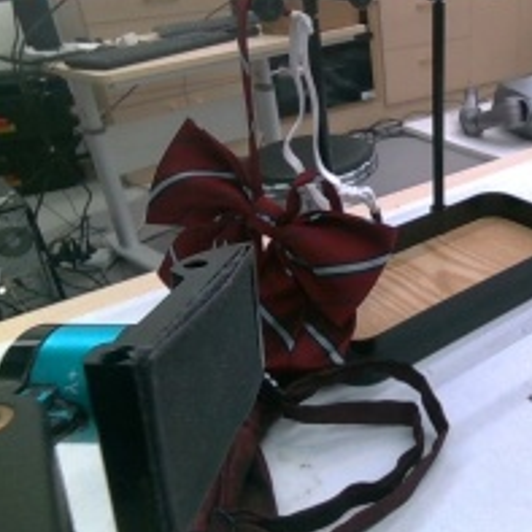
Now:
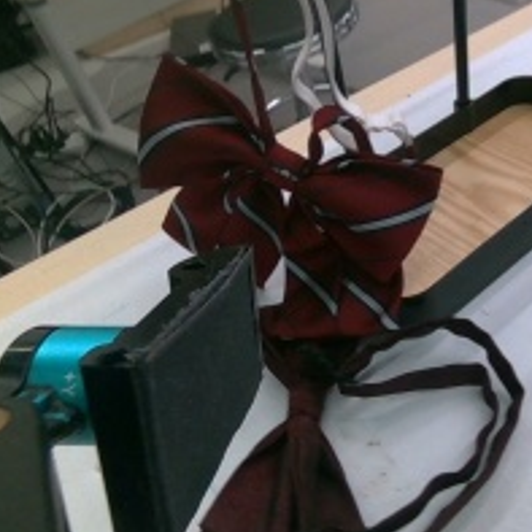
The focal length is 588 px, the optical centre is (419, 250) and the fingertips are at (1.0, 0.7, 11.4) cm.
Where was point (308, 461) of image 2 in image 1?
[240, 463]
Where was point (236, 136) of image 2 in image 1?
[231, 186]
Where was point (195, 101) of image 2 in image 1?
[203, 156]
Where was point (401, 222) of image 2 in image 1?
[358, 270]
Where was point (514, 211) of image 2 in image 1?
[465, 287]
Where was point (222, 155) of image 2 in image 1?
[217, 200]
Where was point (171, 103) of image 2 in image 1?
[183, 157]
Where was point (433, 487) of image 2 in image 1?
[349, 494]
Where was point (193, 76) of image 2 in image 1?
[205, 138]
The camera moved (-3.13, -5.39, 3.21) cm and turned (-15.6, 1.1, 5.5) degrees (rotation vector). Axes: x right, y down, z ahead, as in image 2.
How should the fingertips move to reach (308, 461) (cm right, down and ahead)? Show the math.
In image 1: (240, 463)
Lens distortion: small
Without the rotation = (240, 463) rotated by (15.6, -1.1, -5.5) degrees = (252, 311)
Shift in y = 311 - 461 = -150 px
Pixels from centre = 311 - 250 = 61 px
Depth = (focal length * move down - pixels from centre * move ahead) / shift = (588 * (-5.39) - 61 * 3.21) / (-150) = (-3169.32 - 195.81) / (-150) = -3365.13 / (-150) = 22.4 cm
Right of the camera = (x - centre x) * depth / focal length = (308 - 419) * 22.4 / 588 = -4.2 cm
Down from the camera = (y - centre y) * depth / focal length = (461 - 250) * 22.4 / 588 = 8.0 cm
Offset = (right, down, depth) - fingertips = (-4.2, 8.0, 22.4) - (1.0, 0.7, 11.4) = (-5.2, 7.3, 11.0) cm
Is that point where the fingertips would close? no
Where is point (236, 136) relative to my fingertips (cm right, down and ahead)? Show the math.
In image 1: (231, 186)
Lens distortion: small
Without the rotation = (231, 186) rotated by (15.6, -1.1, -5.5) degrees = (192, 35)
Shift in y = 35 - 136 = -101 px
Pixels from centre = 35 - 250 = -215 px
Depth = (focal length * move down - pixels from centre * move ahead) / shift = (588 * (-5.39) - (-215) * 3.21) / (-101) = (-3169.32 - (-690.15)) / (-101) = -2479.17 / (-101) = 24.5 cm
Right of the camera = (x - centre x) * depth / focal length = (236 - 419) * 24.5 / 588 = -7.6 cm
Down from the camera = (y - centre y) * depth / focal length = (136 - 250) * 24.5 / 588 = -4.8 cm
Offset = (right, down, depth) - fingertips = (-7.6, -4.8, 24.5) - (1.0, 0.7, 11.4) = (-8.6, -5.5, 13.1) cm
Is that point where the fingertips would close? no
